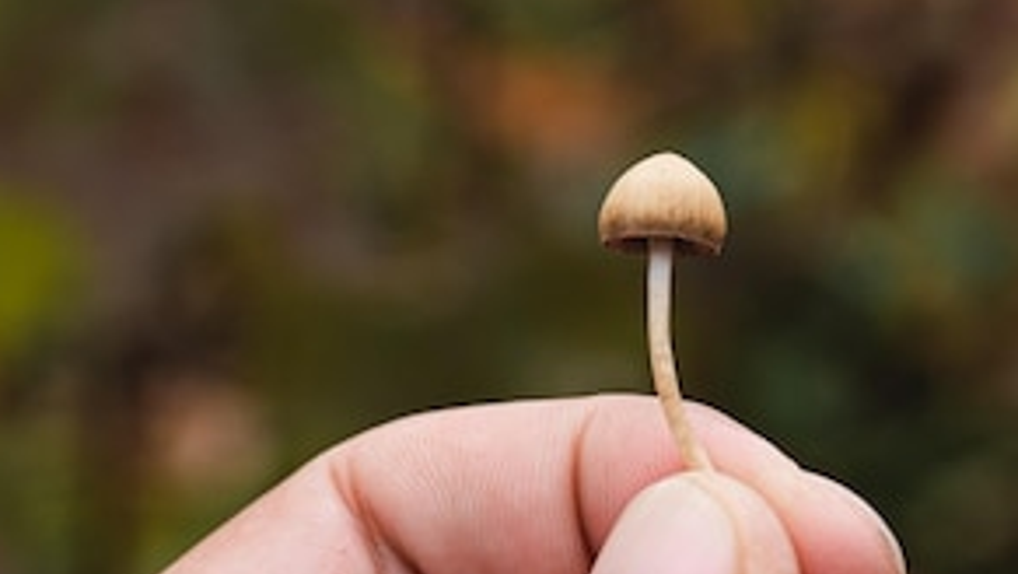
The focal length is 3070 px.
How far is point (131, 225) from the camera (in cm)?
38.7
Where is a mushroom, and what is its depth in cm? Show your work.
Pixel: (655, 232)
Edge pixels: (655, 155), (683, 463)
Span in pixels = √((683 − 655)² + (463 − 155)²) = 309 px
Actual span ≈ 2.7 cm
Depth = focal length × actual span / span in pixels = 3070 × 2.7 / 309 = 26.8 cm
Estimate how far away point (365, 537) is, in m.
0.290
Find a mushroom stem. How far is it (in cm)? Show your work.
Pixel: (666, 365)
Edge pixels: (652, 243), (687, 467)
Span in pixels = √((687 − 652)² + (467 − 243)²) = 227 px
Actual span ≈ 2.0 cm
Depth = focal length × actual span / span in pixels = 3070 × 2.0 / 227 = 27.0 cm
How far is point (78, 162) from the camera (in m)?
0.386
